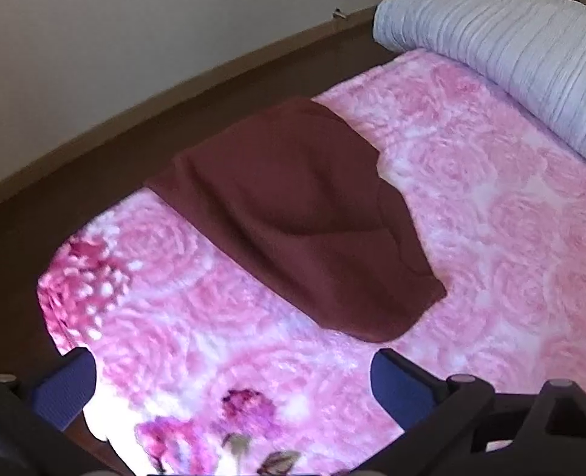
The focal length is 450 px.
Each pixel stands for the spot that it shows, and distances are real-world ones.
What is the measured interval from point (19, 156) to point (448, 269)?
1.077m

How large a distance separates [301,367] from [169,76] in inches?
43.72

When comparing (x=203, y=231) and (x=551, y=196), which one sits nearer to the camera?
(x=203, y=231)

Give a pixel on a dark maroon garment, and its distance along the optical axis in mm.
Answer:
(297, 215), 507 mm

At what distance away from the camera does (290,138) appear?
57.7 cm

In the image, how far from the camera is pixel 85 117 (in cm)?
114.1

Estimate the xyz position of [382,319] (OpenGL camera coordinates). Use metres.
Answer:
(0.093, -0.083, -0.456)

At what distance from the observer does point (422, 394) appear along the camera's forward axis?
110 millimetres

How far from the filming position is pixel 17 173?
106.2 cm

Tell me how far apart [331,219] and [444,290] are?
0.153 meters

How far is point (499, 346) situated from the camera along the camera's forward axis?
46.8 centimetres

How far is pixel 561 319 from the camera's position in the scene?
49.9cm

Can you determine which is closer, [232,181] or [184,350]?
[184,350]

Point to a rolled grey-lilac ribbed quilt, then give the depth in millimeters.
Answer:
[565, 81], 676 millimeters

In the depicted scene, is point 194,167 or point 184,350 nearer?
point 184,350

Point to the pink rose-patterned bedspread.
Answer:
[516, 245]

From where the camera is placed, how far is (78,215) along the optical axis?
1094 mm

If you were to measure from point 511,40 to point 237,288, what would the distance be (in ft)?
2.243

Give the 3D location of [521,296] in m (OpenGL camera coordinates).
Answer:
(0.289, -0.070, -0.514)

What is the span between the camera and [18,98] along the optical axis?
94.4 cm
